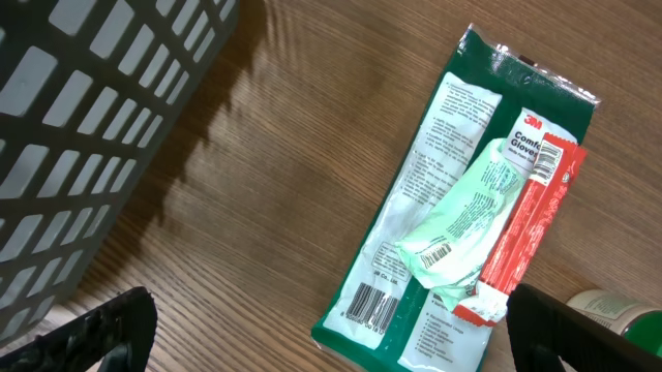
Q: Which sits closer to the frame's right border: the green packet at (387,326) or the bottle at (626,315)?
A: the bottle
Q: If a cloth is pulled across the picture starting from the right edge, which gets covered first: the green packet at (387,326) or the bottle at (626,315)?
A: the bottle
